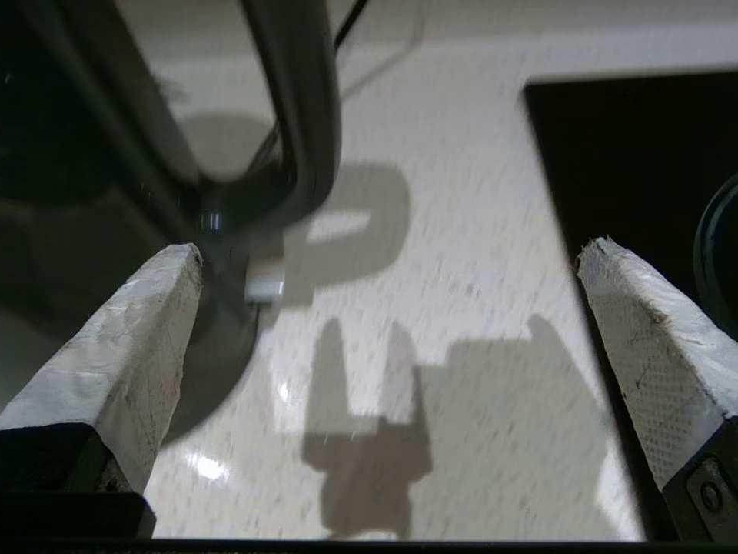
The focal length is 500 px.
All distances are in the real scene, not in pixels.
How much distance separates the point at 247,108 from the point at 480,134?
15.6cm

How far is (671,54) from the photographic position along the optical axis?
0.354 meters

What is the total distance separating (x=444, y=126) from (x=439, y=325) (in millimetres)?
141

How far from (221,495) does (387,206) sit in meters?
0.179

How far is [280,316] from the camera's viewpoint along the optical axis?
266mm

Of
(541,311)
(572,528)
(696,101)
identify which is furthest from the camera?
(696,101)

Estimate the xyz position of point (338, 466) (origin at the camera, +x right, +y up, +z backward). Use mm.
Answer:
(-14, -86, -227)

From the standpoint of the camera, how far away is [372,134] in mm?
328

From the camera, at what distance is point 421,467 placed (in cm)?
22.7

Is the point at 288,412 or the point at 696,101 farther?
the point at 696,101

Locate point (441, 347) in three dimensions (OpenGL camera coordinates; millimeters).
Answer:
(37, -35, -256)

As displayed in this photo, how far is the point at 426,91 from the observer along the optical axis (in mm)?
346

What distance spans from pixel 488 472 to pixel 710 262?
16.6 cm

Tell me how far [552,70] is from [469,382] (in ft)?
0.764

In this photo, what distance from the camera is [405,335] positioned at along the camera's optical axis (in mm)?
259

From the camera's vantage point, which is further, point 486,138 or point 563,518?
point 486,138

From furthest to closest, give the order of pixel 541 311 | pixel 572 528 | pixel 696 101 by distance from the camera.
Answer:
pixel 696 101 > pixel 541 311 > pixel 572 528

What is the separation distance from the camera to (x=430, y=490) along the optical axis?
22.2cm

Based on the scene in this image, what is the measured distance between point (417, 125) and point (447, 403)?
0.600 ft

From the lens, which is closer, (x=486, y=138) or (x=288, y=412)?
(x=288, y=412)

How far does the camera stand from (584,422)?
0.774 feet

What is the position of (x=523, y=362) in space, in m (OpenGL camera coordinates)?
(0.077, -0.042, -0.252)

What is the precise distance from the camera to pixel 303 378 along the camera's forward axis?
0.813ft
